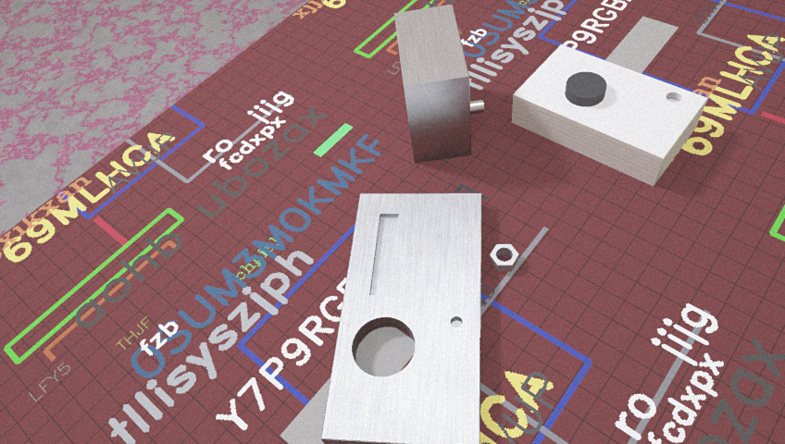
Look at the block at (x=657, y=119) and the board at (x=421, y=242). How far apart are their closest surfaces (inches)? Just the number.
3.2
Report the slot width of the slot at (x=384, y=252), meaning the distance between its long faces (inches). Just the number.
0.5
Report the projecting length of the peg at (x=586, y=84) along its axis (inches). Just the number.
0.3
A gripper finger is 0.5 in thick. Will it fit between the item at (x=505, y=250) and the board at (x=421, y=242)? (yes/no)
no
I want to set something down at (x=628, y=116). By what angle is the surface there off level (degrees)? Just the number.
0
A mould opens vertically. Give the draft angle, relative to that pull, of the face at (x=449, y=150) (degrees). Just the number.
0
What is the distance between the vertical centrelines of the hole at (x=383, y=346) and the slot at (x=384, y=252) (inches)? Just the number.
2.6
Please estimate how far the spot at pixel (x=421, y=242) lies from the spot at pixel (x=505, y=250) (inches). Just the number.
2.2
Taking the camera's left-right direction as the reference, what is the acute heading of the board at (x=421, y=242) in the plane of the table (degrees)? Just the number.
85
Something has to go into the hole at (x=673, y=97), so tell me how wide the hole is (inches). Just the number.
0.4
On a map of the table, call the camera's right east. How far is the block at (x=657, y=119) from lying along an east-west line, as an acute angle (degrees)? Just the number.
40
